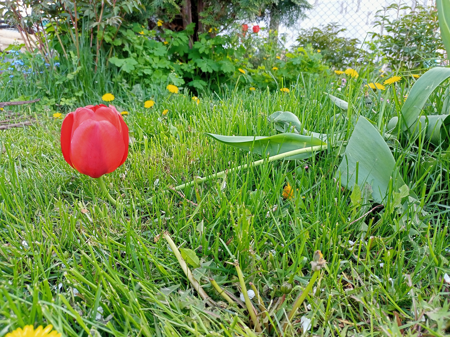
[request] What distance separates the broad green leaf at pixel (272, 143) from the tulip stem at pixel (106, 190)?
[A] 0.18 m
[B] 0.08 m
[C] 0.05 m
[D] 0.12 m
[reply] [A]
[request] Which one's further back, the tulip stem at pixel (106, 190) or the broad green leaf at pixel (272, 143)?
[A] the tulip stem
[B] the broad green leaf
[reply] [B]
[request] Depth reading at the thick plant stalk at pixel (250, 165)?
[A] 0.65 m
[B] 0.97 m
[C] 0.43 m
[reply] [C]
